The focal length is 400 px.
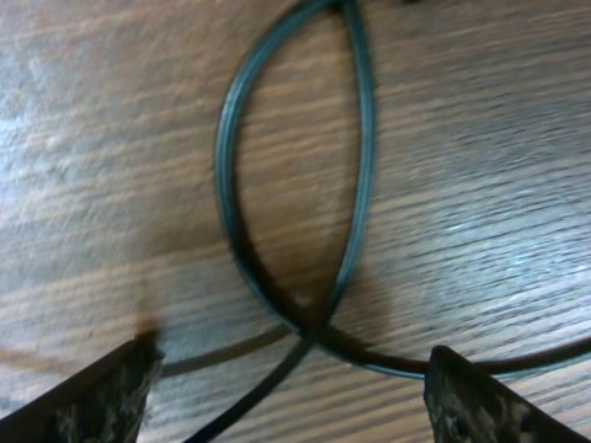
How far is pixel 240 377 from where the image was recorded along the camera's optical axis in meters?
0.10

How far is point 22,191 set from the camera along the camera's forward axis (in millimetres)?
81

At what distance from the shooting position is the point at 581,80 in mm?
92

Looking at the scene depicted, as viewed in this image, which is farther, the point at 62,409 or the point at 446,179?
the point at 446,179

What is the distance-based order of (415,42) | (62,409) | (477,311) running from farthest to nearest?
(477,311)
(415,42)
(62,409)

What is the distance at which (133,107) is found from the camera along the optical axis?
7.9 centimetres

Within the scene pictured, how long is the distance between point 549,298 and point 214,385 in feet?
0.31

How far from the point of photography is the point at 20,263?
0.09 metres

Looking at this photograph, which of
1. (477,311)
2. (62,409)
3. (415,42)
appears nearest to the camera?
(62,409)

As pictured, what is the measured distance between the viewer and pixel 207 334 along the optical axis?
0.10 meters

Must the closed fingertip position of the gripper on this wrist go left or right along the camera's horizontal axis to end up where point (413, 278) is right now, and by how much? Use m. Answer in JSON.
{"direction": "right", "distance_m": 0.032}

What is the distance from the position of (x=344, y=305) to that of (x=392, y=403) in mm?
37

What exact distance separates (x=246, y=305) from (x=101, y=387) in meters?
0.04

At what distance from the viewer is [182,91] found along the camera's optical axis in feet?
0.26

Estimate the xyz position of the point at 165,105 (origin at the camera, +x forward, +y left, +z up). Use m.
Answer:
(0.080, 0.026, 0.023)

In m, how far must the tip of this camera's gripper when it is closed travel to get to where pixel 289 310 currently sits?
0.01

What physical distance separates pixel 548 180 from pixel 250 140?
0.07 meters

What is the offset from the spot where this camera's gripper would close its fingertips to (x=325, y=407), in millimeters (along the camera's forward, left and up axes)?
(17, -10, -19)

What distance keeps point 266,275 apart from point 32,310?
54 millimetres

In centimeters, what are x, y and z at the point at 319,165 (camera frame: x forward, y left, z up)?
(8.9, -0.5, 1.2)

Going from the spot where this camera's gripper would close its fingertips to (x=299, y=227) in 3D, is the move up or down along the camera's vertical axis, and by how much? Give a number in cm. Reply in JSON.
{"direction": "up", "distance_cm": 3.3}

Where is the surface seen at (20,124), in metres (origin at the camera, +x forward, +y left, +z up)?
(0.077, 0.054, 0.019)

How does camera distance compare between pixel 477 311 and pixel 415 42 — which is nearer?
pixel 415 42

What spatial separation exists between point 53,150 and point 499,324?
0.12 meters

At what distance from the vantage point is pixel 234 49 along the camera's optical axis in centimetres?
7.9

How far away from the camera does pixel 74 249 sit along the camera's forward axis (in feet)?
0.28
